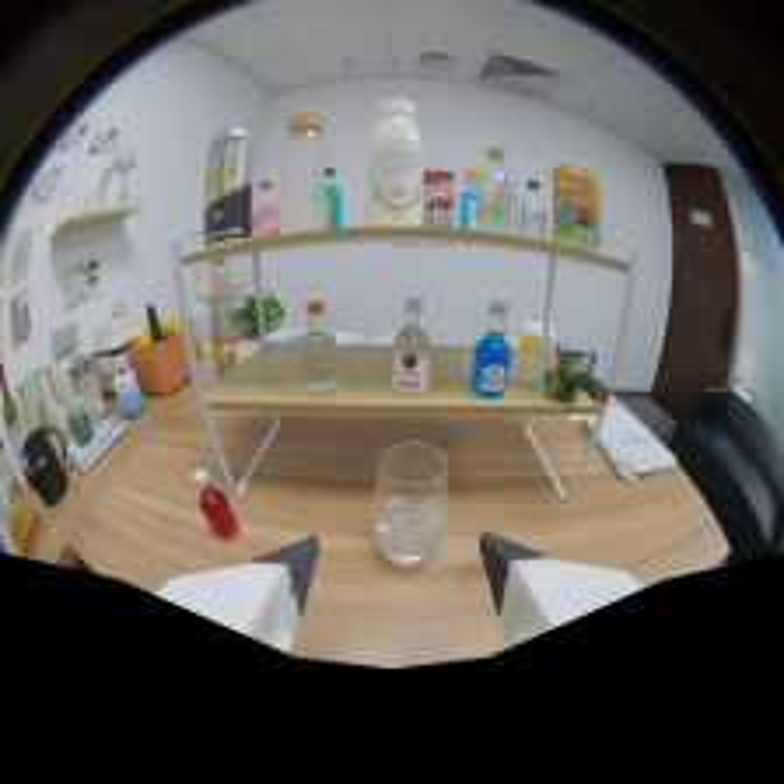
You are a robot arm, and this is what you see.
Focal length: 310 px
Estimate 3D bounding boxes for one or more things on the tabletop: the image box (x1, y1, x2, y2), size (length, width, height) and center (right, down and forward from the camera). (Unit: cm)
small red bottle: [192, 469, 238, 539], [3.4, 2.7, 9.8], [-20.5, 14.0, 29.6] cm
clear drinking glass: [374, 441, 448, 567], [6.6, 6.4, 13.3], [1.7, 12.5, 28.7] cm

